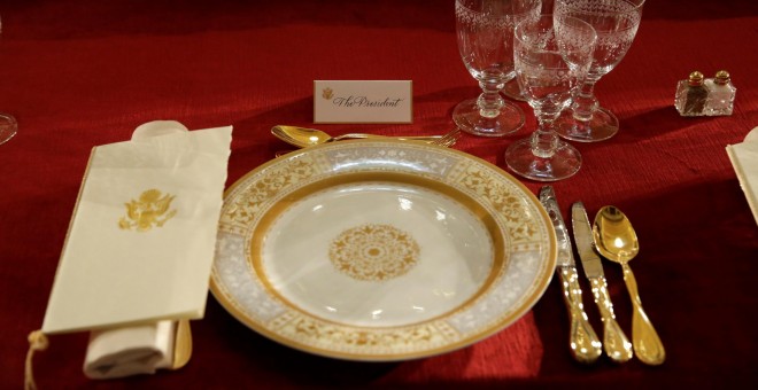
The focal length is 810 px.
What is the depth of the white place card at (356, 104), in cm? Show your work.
Opposite edges: (313, 101), (412, 101)
Real size parallel to the image plane ≈ 11.8 cm
Size in the image = 412 - 313 = 99 px
Distance from the camera = focal length × real size / size in the image = 810 × 11.8 / 99 = 96.5 cm
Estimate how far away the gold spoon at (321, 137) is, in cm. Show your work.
Opposite edges: (271, 135), (458, 139)
Real size parallel to the image plane ≈ 21.1 cm
Size in the image = √((458 - 271)² + (139 - 135)²) = 187 px
Distance from the camera = focal length × real size / size in the image = 810 × 21.1 / 187 = 91.4 cm
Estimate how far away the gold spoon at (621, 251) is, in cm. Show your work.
Opposite edges: (603, 207), (661, 364)
Real size parallel to the image plane ≈ 15.5 cm
Size in the image = √((661 - 603)² + (364 - 207)²) = 167 px
Distance from the camera = focal length × real size / size in the image = 810 × 15.5 / 167 = 75.2 cm
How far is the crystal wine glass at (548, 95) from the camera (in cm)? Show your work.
Opposite edges: (554, 16), (543, 181)
Real size parallel to the image plane ≈ 17.6 cm
Size in the image = √((554 - 543)² + (181 - 16)²) = 165 px
Distance from the camera = focal length × real size / size in the image = 810 × 17.6 / 165 = 86.4 cm
